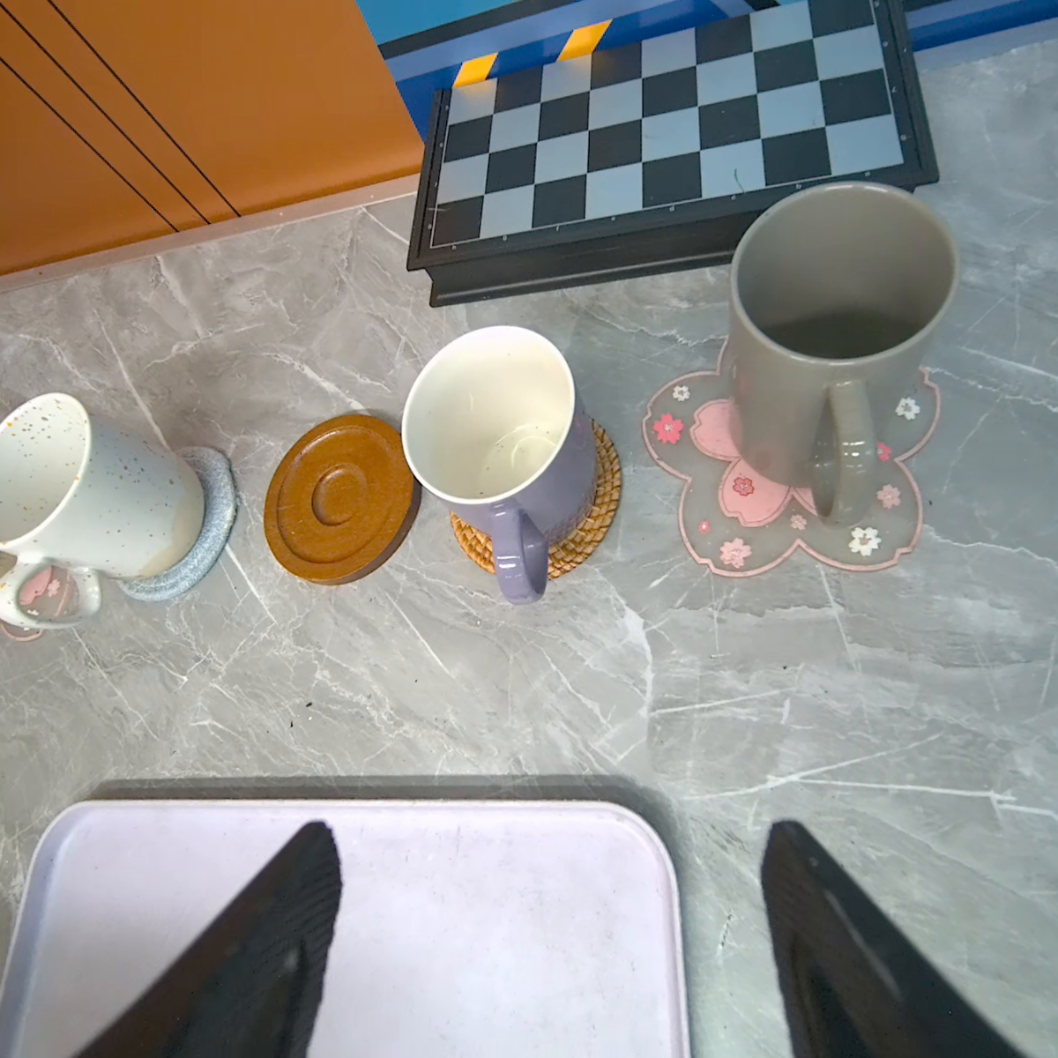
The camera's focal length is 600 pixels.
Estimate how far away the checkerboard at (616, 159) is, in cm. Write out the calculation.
True size: about 31.3 cm
Opposite edges: (418, 209), (916, 85)
Size in pixels = sqrt((916 - 418)^2 + (209 - 85)^2) = 513 px
Depth = focal length * true size / size in pixels = 600 * 31.3 / 513 = 36.6 cm
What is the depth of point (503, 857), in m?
0.30
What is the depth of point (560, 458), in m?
0.27
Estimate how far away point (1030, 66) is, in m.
0.37
